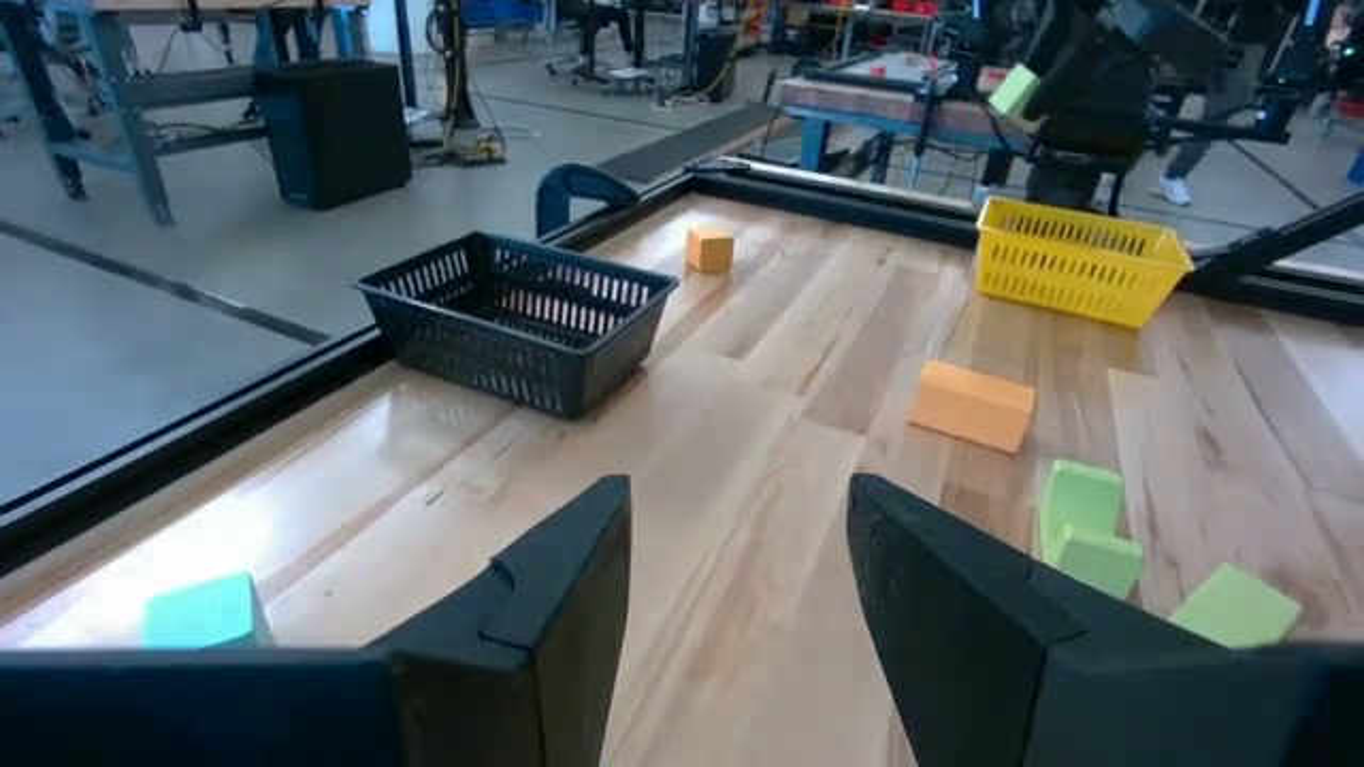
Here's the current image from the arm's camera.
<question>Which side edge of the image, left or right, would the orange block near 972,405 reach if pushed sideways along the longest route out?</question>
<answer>left</answer>
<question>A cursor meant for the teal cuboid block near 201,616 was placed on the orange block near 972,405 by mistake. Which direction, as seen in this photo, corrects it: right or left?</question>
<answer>left</answer>
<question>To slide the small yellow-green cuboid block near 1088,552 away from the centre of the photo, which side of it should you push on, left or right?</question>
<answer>left</answer>
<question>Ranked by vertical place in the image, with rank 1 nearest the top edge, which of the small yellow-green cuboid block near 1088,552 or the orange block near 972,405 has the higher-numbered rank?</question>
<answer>the small yellow-green cuboid block</answer>
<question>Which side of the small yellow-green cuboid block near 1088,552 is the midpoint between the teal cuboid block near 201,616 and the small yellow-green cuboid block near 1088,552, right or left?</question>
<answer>left</answer>
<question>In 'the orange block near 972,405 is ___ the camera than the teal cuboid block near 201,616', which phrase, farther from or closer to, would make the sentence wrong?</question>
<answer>closer to</answer>
